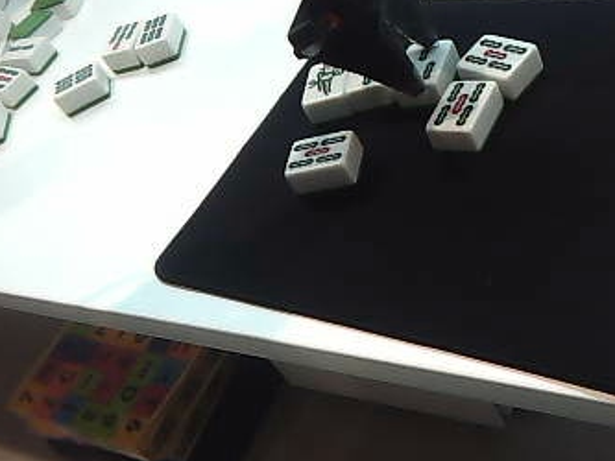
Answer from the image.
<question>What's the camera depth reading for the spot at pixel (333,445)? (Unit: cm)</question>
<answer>Maybe 137.5 cm.</answer>
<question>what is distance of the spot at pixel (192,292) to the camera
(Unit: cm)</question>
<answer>Looks like 55.2 cm.</answer>
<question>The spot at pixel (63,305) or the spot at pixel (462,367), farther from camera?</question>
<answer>I'd go with the spot at pixel (63,305).</answer>
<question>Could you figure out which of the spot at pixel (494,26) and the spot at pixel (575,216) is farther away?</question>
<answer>I'd go with the spot at pixel (494,26).</answer>
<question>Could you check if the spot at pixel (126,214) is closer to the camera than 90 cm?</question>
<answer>Yep</answer>
